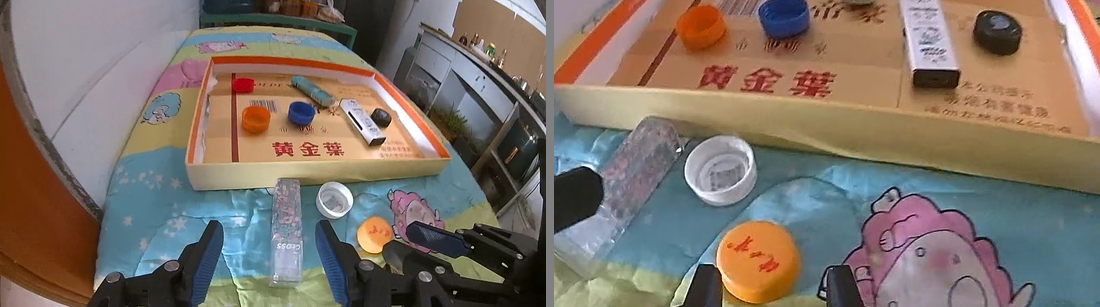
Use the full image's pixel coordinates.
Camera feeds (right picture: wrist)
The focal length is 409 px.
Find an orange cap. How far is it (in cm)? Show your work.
Position in the image: (759, 261)
Edges: (745, 222), (771, 301)
Span in the image = sqrt((771 - 745)**2 + (301 - 222)**2) = 83 px
Physical span ~ 3.1 cm
Distance from the camera = focal length * physical span / span in the image = 409 * 3.1 / 83 = 15.3 cm
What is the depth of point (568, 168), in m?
0.203
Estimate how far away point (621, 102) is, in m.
0.191
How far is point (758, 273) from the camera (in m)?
0.139
